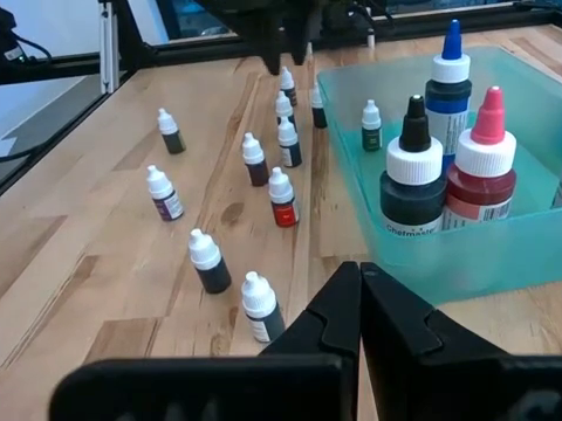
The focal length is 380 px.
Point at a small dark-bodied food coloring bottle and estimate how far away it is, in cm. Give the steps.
Pixel: (206, 257)
Edge pixels: (194, 266), (220, 255)
Size in pixels = √((220 - 194)² + (266 - 255)²) = 28 px
Actual size ≈ 1.7 cm
Depth = focal length × actual size / size in pixels = 380 × 1.7 / 28 = 23.1 cm
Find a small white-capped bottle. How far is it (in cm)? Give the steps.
Pixel: (261, 305)
Edge pixels: (244, 311), (277, 301)
Size in pixels = √((277 - 244)² + (311 - 301)²) = 34 px
Actual size ≈ 1.8 cm
Depth = focal length × actual size / size in pixels = 380 × 1.8 / 34 = 20.1 cm
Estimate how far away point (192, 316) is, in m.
0.240
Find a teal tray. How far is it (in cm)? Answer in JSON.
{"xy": [536, 247], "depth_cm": 20.4}
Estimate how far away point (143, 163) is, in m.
0.403
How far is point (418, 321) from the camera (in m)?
0.070
